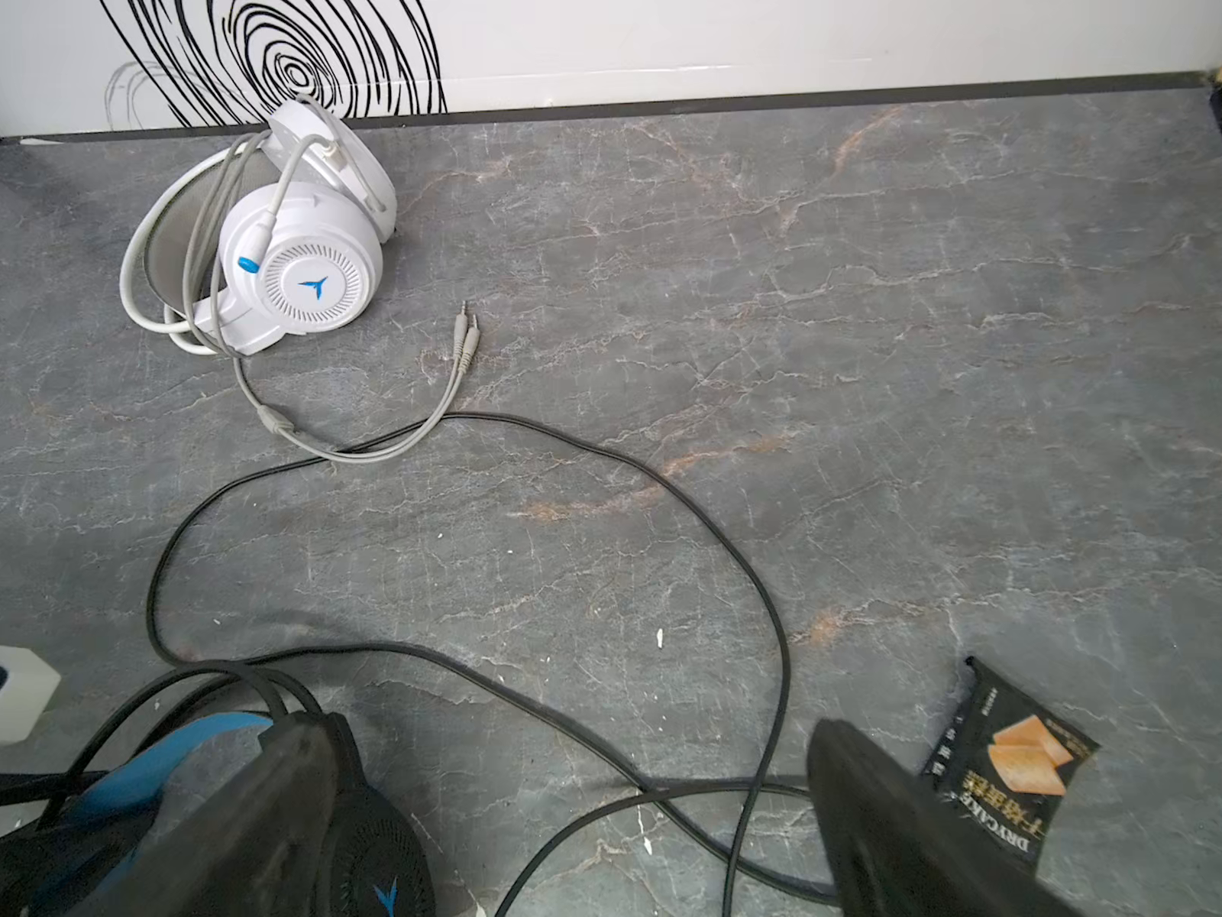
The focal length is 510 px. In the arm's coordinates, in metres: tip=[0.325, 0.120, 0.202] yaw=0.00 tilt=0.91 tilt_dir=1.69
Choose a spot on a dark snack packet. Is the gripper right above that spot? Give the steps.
Dark snack packet: pixel (1009, 753)
Where the gripper would land: (621, 721)
Offset right in the picture ≈ 0.169 m
Offset up in the picture ≈ -0.013 m
Picture right, in the arm's axes = (cos(yaw), sin(yaw)) = (cos(0.00), sin(0.00)) = (1.000, 0.000)
Picture up, in the arm's axes = (-sin(yaw), cos(yaw)) = (0.000, 1.000)
Move = offset right * picture right + offset up * picture up = 0.169 * (1.000, 0.000) + (-0.013) * (0.000, 1.000) = (0.169, -0.013) m
New position = tip + move = (0.325, 0.120) + (0.169, -0.013) = (0.494, 0.107) m
Distance to move = sqrt(0.169^2 + (-0.013)^2) = 0.169 m
Lined up (within 0.02 m)? 0.169 >= 0.02, so no
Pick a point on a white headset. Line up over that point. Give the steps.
White headset: pixel (291, 240)
Where the gripper would land: (621, 721)
Offset right in the picture ≈ -0.181 m
Offset up in the picture ≈ 0.250 m
Picture right, in the arm's axes = (cos(yaw), sin(yaw)) = (cos(0.00), sin(0.00)) = (1.000, 0.000)
Picture up, in the arm's axes = (-sin(yaw), cos(yaw)) = (0.000, 1.000)
Move = offset right * picture right + offset up * picture up = -0.181 * (1.000, 0.000) + 0.250 * (0.000, 1.000) = (-0.181, 0.250) m
New position = tip + move = (0.325, 0.120) + (-0.181, 0.250) = (0.144, 0.370) m
Distance to move = sqrt((-0.181)^2 + 0.250^2) = 0.309 m
Lined up already (within 0.02 m)? 0.309 >= 0.02, so no
